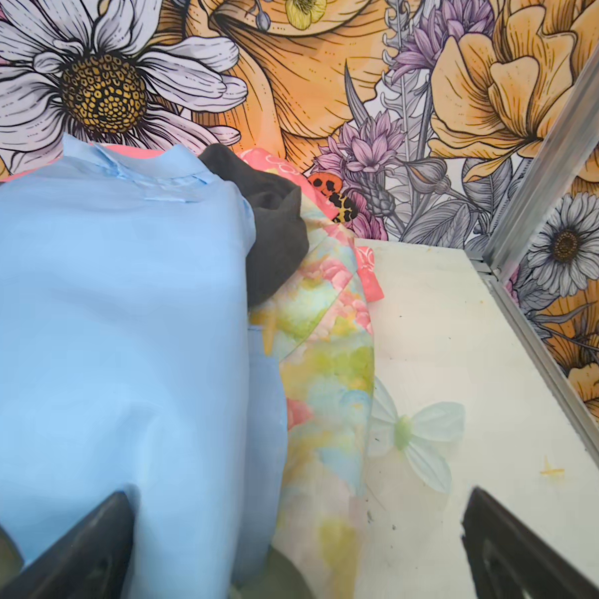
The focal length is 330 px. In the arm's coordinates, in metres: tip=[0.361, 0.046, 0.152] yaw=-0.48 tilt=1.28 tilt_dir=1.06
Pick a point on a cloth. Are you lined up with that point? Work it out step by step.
Cloth: at (278, 250)
Spot straight below the gripper: below the picture
Gap right in the picture ≈ -0.008 m
Gap up in the picture ≈ 0.151 m
Picture right, in the arm's axes = (cos(yaw), sin(yaw)) = (cos(-0.48), sin(-0.48)) = (0.887, -0.462)
Picture up, in the arm's axes = (-sin(yaw), cos(yaw)) = (0.462, 0.887)
Move = gap right * picture right + gap up * picture up = -0.008 * (0.887, -0.462) + 0.151 * (0.462, 0.887) = (0.063, 0.138) m
Goal = tip + move = (0.361, 0.046) + (0.063, 0.138) = (0.424, 0.184) m
Distance to move = sqrt(0.063^2 + 0.138^2) = 0.152 m
Lined up (within 0.02 m)? 0.152 >= 0.02, so no
